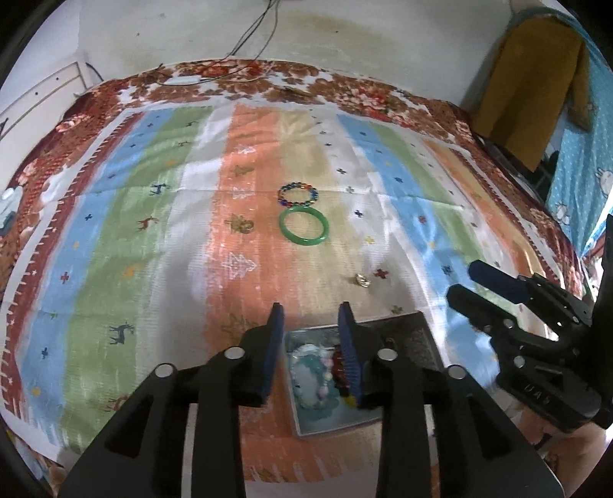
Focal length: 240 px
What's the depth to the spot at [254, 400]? 6.2cm
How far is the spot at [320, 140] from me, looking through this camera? 51.5cm
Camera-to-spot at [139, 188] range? 31.0cm
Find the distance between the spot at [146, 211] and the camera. 28.8cm
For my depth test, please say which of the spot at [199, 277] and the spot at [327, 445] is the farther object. the spot at [199, 277]
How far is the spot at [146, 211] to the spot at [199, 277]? 15.3cm
